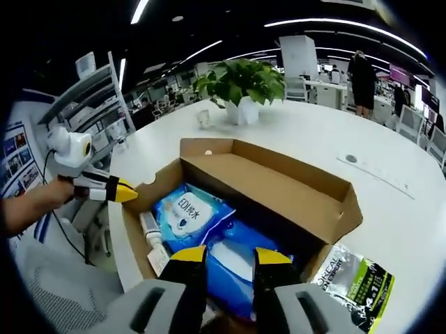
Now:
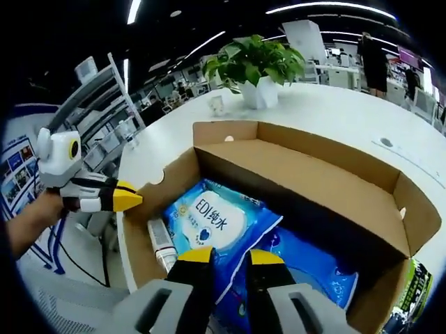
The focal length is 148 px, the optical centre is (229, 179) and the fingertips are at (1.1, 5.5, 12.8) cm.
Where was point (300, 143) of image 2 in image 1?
[265, 159]
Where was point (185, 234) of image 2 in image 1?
[168, 224]
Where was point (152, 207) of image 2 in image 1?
[144, 201]
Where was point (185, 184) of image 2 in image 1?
[170, 186]
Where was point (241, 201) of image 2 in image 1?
[210, 200]
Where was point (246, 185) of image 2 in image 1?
[216, 189]
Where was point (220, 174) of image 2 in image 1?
[198, 180]
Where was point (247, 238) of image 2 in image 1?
[210, 223]
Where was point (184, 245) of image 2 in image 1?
[168, 231]
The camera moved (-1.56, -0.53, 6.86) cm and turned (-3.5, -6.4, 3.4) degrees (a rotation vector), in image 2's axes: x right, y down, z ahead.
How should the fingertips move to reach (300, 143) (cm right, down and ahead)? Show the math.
Match in image 1: (265, 159)
Lens distortion: too large to triangulate
Depth by eye ≈ 23.7 cm
Right of the camera ≈ 12.5 cm
Down from the camera ≈ -6.4 cm
From the fingertips = (right, down, depth) - fingertips = (12.5, -6.4, 23.7) - (1.1, 5.5, 12.8) = (11.4, -11.9, 10.9) cm
Between the fingers? no
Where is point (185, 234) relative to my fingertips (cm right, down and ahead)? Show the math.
Match in image 1: (168, 224)
Lens distortion: small
With the camera's turn undone = (168, 224) rotated by (3.5, 6.4, -3.4) degrees = (190, 216)
Disparity in y = 216 - 234 = -18 px
Pixels from centre = 216 - 179 = 37 px
Depth = (focal length · move down - pixels from centre · move ahead) / disparity = (148 · (-0.53) - 37 · 6.86) / (-18) = (-78.44 - 253.82) / (-18) = -332.26 / (-18) = 18.5 cm
Right of the camera ≈ -6.1 cm
Down from the camera ≈ 7.6 cm
From the fingertips = (right, down, depth) - fingertips = (-6.1, 7.6, 18.5) - (1.1, 5.5, 12.8) = (-7.2, 2.1, 5.7) cm
Between the fingers? no
